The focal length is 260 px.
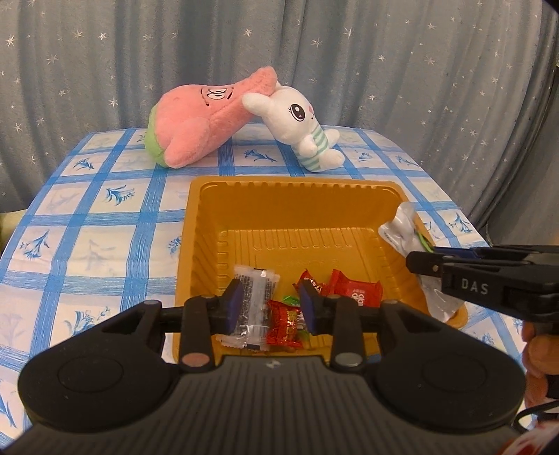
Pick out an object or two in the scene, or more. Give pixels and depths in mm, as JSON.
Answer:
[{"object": "pink star plush", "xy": [196, 130], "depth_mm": 349}, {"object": "orange plastic tray", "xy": [293, 196], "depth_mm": 310}, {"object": "white rabbit plush", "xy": [300, 126], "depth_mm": 376}]

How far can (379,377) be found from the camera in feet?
0.166

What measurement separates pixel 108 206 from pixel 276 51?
0.463 metres

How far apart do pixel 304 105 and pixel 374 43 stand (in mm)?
405

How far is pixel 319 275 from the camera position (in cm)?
29.2

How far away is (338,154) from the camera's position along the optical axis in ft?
1.327

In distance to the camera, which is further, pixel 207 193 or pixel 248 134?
pixel 248 134

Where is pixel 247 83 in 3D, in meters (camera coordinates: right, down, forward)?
(-0.039, -0.214, 0.367)

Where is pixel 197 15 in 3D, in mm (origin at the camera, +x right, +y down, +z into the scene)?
(-181, -493, 463)

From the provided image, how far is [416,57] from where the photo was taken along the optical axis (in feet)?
1.843

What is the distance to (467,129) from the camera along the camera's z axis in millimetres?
781

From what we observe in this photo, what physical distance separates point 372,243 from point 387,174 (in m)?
0.220

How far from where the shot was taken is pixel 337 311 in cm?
8.9

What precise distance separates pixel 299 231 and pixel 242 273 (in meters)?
0.108

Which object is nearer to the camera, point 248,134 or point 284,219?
point 284,219

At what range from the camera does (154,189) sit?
14.61 inches

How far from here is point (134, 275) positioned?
260mm

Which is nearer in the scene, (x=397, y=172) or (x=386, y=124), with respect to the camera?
(x=397, y=172)
